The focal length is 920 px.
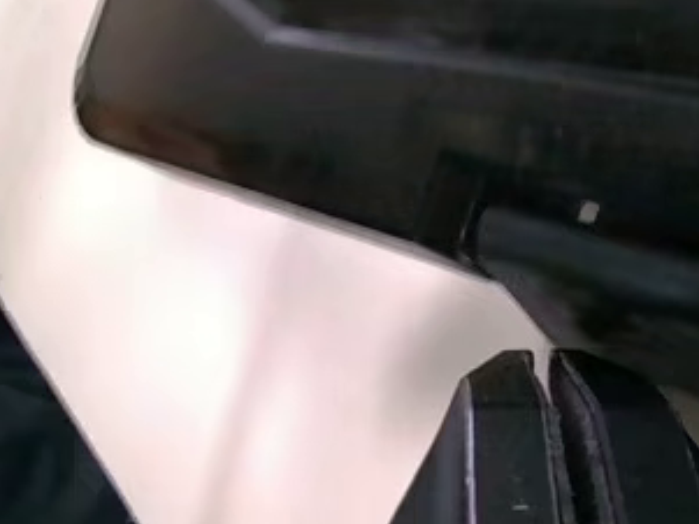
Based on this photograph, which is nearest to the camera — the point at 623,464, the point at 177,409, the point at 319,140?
the point at 623,464

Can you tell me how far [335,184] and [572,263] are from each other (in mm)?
26

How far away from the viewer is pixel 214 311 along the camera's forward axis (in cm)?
14.7

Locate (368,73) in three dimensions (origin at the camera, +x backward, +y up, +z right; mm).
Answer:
(-86, 17, 2)

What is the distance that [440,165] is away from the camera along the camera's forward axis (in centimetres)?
8.1

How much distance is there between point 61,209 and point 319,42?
107mm

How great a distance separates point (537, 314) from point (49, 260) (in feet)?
0.409

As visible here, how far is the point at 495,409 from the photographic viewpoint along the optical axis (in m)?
0.072

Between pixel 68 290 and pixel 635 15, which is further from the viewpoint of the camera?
pixel 68 290

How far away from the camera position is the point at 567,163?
7.3 centimetres

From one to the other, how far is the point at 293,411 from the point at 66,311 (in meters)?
0.063

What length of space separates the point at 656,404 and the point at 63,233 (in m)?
0.136

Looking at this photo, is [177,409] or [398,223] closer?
[398,223]

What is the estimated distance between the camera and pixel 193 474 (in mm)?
144

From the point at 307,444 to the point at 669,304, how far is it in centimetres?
7.3

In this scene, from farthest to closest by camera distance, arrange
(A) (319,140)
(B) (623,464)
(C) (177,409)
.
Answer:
(C) (177,409) > (A) (319,140) > (B) (623,464)

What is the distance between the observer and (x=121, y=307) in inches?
6.43

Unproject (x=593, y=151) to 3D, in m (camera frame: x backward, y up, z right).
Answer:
(-0.071, 0.009, 0.019)

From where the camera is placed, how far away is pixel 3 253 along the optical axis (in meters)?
0.195

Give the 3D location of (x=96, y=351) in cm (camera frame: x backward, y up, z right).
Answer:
(-16.6, -1.6, -4.5)

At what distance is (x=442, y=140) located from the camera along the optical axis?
0.080 m

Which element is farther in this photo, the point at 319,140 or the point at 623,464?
the point at 319,140

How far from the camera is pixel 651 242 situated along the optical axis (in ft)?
0.224
